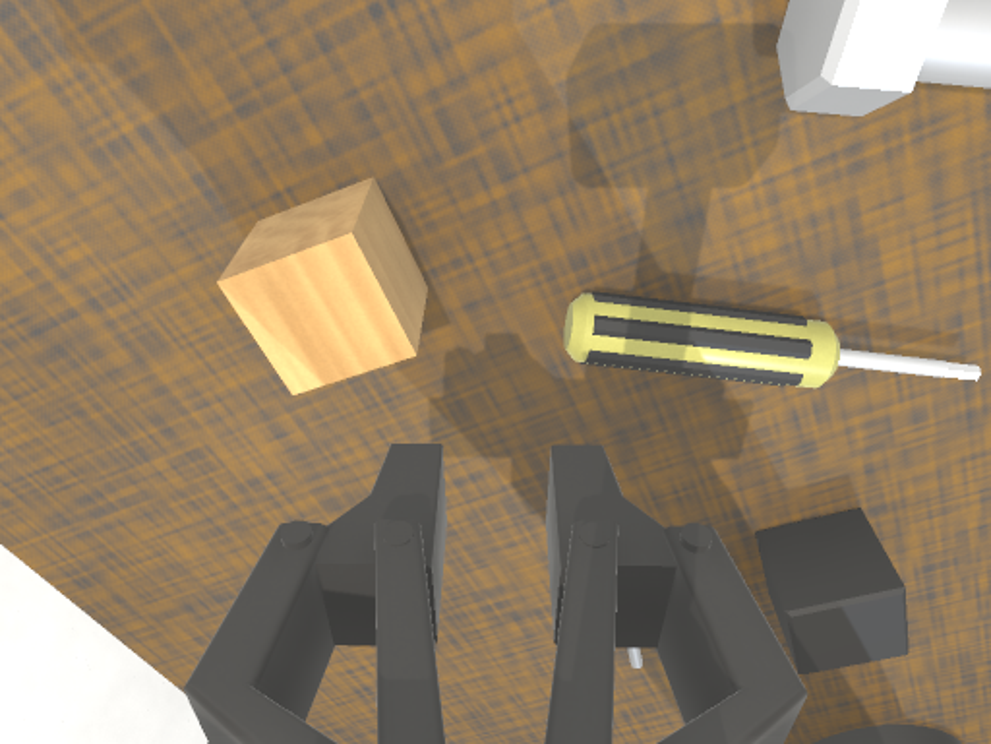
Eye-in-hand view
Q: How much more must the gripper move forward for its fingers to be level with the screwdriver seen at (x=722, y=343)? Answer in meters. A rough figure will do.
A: Approximately 0.06 meters.
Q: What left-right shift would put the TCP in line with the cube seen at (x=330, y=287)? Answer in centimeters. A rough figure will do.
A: Left by 4 centimeters.
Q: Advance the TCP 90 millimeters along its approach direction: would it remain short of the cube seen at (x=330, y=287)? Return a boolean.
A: False
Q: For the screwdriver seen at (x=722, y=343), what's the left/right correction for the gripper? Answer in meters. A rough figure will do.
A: Right by 0.06 meters.
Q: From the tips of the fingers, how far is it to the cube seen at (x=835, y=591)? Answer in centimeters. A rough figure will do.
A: Approximately 15 centimeters.
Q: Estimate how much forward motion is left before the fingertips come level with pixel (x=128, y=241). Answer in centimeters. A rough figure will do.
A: Approximately 8 centimeters.
